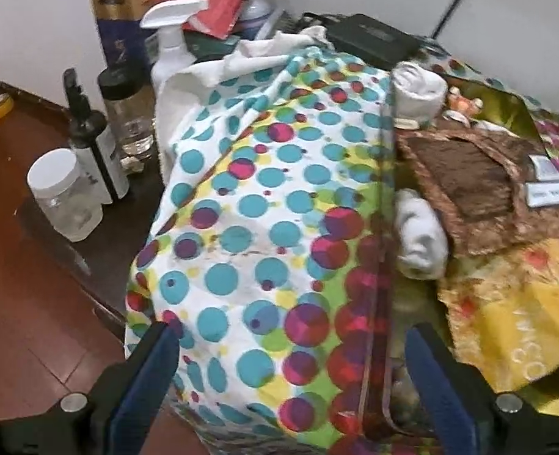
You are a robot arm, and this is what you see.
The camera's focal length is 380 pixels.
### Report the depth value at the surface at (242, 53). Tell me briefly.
Measured from the camera, the surface at (242, 53) is 433 millimeters away.

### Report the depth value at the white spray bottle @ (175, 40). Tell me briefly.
Measured from the camera, the white spray bottle @ (175, 40) is 416 millimeters away.

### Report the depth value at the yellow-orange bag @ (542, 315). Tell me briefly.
Measured from the camera, the yellow-orange bag @ (542, 315) is 175 millimeters away.

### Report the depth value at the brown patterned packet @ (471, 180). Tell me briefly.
Measured from the camera, the brown patterned packet @ (471, 180) is 218 millimeters away.

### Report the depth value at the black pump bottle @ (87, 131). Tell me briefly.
Measured from the camera, the black pump bottle @ (87, 131) is 391 millimeters away.

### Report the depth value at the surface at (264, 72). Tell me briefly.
Measured from the camera, the surface at (264, 72) is 431 millimeters away.

